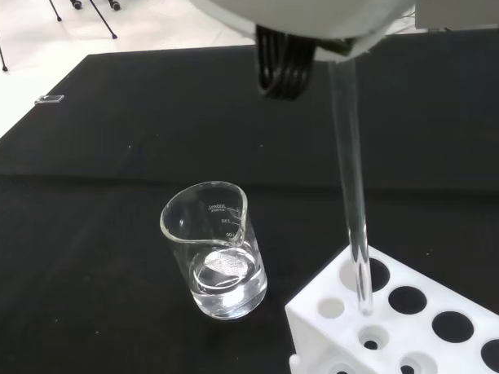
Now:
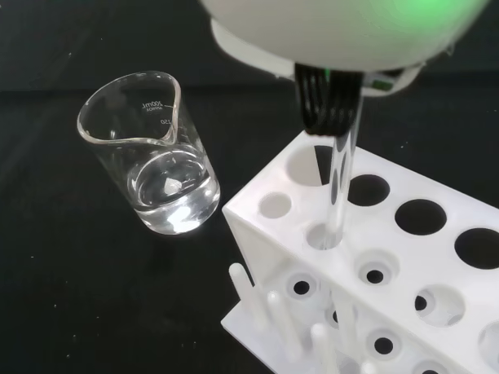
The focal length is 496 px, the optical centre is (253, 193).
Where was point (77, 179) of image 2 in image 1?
[137, 262]
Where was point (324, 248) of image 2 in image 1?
[373, 348]
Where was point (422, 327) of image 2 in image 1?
out of view
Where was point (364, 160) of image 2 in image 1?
[403, 273]
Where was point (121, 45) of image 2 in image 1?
[176, 141]
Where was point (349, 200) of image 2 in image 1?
[392, 307]
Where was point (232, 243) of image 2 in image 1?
[278, 331]
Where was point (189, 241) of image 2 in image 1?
[240, 326]
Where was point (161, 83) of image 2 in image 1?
[230, 191]
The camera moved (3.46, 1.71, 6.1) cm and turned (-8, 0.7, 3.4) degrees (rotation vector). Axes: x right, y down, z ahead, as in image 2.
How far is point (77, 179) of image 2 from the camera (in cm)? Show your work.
In image 1: (137, 262)
Lens distortion: small
Corrected for the turn = (137, 262) rotated by (8, -0.7, -3.4) degrees = (134, 199)
Parallax in x = 134 - 77 = 57 px
Pixels from centre = 134 - 253 = -119 px
Depth = (focal length · move right - pixels from centre · move ahead) / parallax = (496 · 3.46 - (-119) · 6.1) / 57 = (1716.16 - (-725.9)) / 57 = 2442.06 / 57 = 42.8 cm
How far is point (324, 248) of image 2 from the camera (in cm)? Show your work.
In image 1: (373, 348)
Lens distortion: small
Corrected for the turn = (373, 348) rotated by (8, -0.7, -3.4) degrees = (370, 268)
Parallax in x = 370 - 324 = 46 px
Pixels from centre = 370 - 253 = 117 px
Depth = (focal length · move right - pixels from centre · move ahead) / parallax = (496 · 3.46 - 117 · 6.1) / 46 = (1716.16 - 713.7) / 46 = 1002.46 / 46 = 21.8 cm
